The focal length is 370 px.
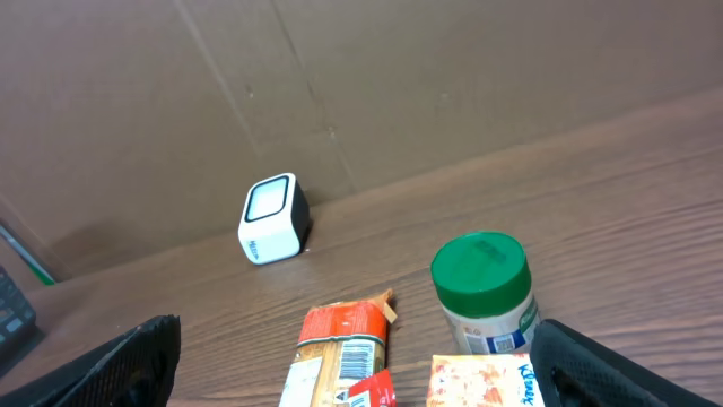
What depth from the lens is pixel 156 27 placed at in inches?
22.59

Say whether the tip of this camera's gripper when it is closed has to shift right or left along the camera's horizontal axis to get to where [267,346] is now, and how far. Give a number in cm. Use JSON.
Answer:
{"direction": "left", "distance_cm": 9.7}

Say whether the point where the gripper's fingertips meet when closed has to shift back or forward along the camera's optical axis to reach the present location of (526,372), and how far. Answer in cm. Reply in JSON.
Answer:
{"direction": "forward", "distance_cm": 14.0}

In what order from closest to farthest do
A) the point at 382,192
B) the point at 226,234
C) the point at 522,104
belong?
the point at 522,104
the point at 382,192
the point at 226,234

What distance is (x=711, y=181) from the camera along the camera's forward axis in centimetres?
35.4

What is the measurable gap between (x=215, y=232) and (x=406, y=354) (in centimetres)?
56.0

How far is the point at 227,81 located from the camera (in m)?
0.601

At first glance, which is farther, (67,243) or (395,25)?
(67,243)

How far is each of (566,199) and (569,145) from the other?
5.71 inches

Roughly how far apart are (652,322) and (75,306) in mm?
882

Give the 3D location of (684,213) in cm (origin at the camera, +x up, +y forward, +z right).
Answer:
(-1.0, 33.2, 29.9)

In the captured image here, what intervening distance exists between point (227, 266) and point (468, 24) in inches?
20.35

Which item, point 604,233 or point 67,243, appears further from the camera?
point 67,243

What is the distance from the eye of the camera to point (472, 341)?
256mm

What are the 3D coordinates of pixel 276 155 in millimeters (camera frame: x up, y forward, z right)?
(83, 652, -146)

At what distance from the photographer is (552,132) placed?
1.846 feet

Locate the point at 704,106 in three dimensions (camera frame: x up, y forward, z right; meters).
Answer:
(0.124, 0.474, 0.451)

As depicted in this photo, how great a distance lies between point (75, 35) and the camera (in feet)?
1.966

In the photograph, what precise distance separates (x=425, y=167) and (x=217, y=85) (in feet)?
1.223

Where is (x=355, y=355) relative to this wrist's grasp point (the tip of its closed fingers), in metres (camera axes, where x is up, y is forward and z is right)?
(-0.090, 0.202, -0.002)

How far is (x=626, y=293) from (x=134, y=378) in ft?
1.091

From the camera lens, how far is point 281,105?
1.991ft

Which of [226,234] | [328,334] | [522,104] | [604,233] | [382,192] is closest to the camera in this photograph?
[328,334]

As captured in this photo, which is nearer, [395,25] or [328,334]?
[328,334]

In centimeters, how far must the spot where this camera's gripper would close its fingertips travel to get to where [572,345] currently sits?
4.9

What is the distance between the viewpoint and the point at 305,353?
0.316m

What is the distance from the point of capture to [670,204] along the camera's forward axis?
13.73 inches
